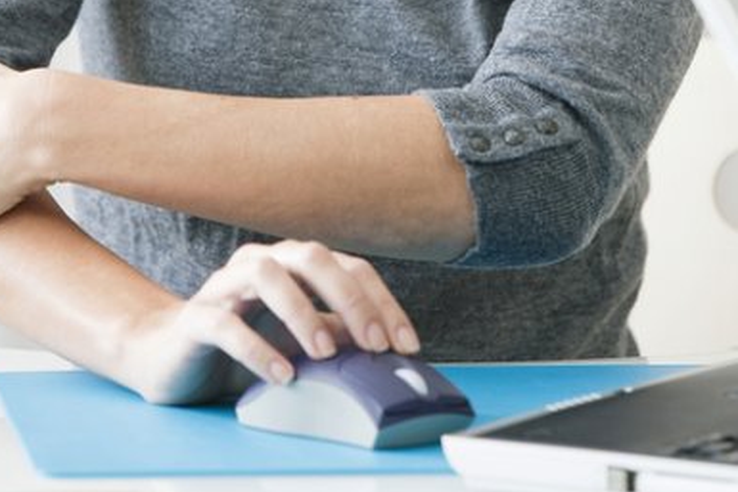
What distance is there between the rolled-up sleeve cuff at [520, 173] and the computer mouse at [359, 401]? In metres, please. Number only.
0.26
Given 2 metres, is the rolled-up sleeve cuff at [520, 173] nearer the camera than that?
yes
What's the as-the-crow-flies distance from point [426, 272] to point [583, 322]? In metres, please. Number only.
0.12
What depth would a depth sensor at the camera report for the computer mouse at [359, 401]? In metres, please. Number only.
1.14
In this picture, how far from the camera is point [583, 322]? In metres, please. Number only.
1.60
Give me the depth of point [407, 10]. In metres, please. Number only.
1.53
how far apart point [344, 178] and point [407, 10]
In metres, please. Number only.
0.21
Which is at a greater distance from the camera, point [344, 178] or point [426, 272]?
point [426, 272]
